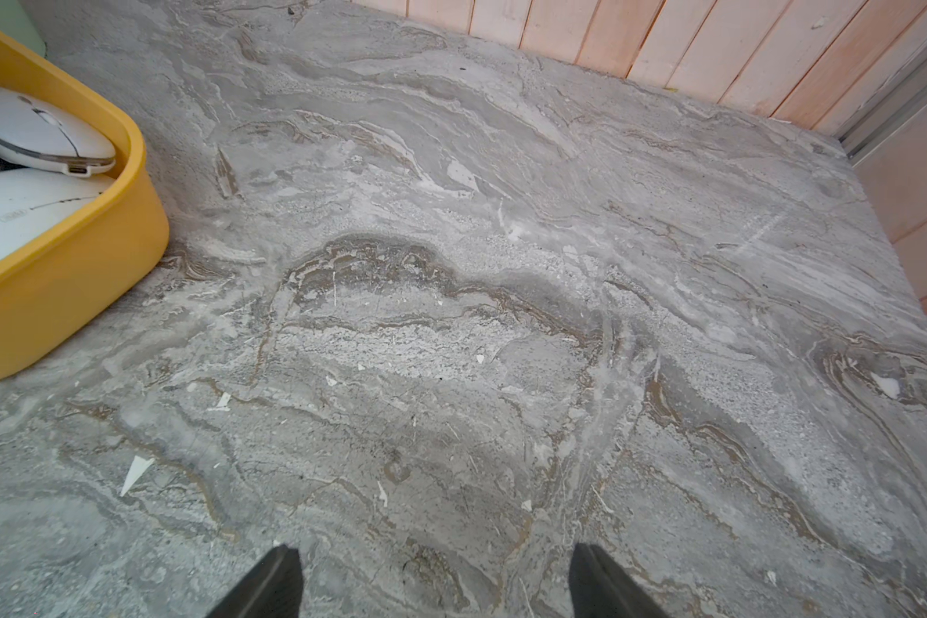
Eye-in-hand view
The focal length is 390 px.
Along the approach axis only, how far from the fingertips to the mouse located at (18, 126)? Use a full sentence. Projected onto the approach axis, the distance from the fingertips to the mouse located at (18, 126) comes to 164mm.
What move in the plane at right angles to the fingers makes the tool tip face the mouse located at (18, 126) head-on? Use a full sentence. Aligning the claw with the mouse located at (18, 126) in the gripper's own frame takes 222mm to the left and 92mm up.
